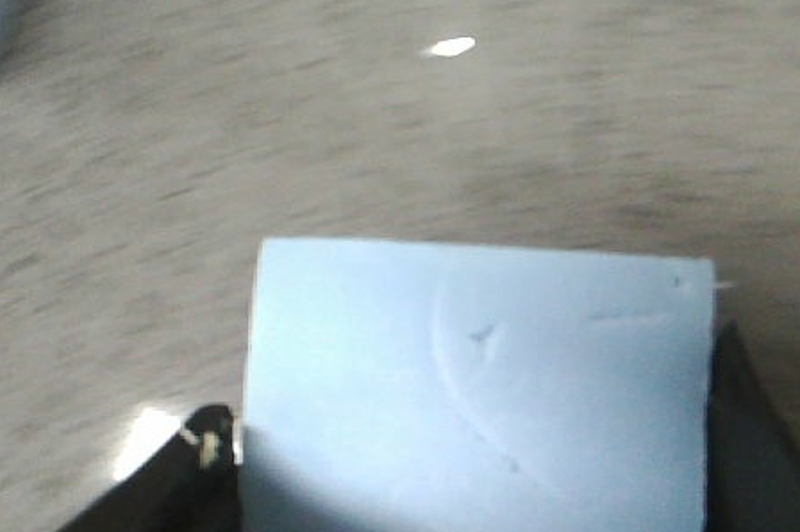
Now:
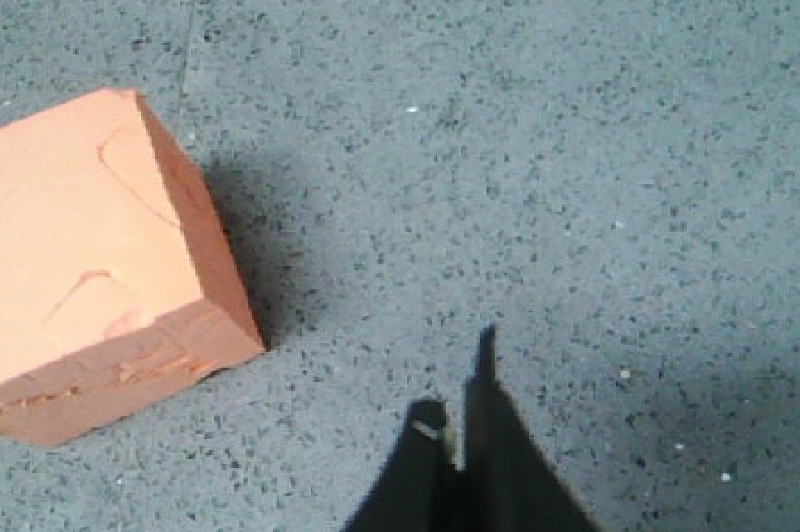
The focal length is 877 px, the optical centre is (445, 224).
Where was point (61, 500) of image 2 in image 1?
out of view
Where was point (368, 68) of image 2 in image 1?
out of view
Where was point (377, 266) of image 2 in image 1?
out of view
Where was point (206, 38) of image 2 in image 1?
out of view
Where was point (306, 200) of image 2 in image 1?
out of view
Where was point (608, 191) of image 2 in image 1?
out of view
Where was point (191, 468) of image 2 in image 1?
out of view
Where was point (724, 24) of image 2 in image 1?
out of view
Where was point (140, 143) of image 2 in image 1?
out of view
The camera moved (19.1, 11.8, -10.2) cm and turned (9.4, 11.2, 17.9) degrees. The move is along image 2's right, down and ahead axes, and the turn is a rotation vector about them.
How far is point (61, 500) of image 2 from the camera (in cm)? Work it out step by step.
In image 1: out of view, so can't triangulate
Estimated depth ≈ 23.6 cm
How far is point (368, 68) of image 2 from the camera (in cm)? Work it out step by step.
In image 1: out of view, so can't triangulate
Estimated depth ≈ 27.9 cm
